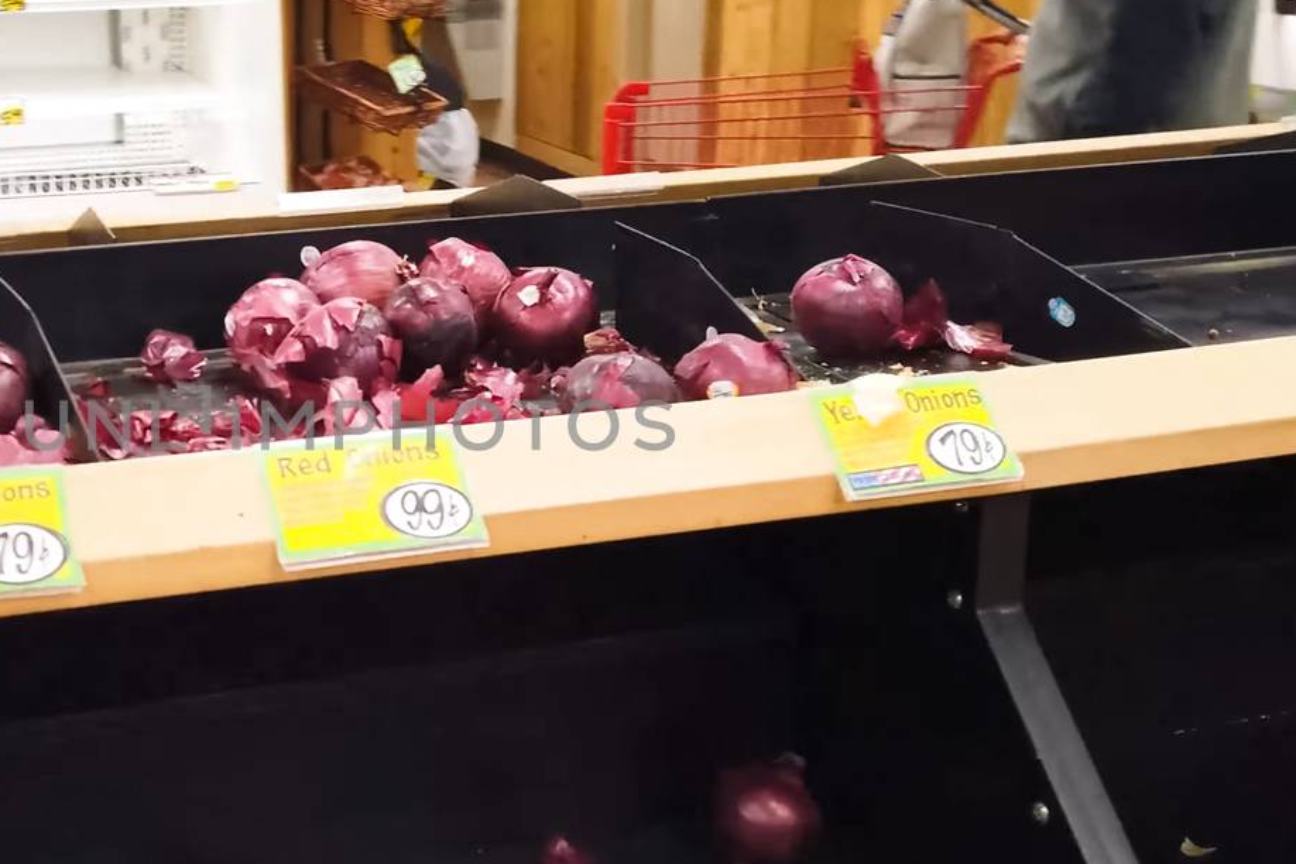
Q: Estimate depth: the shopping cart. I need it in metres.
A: about 4.6 m
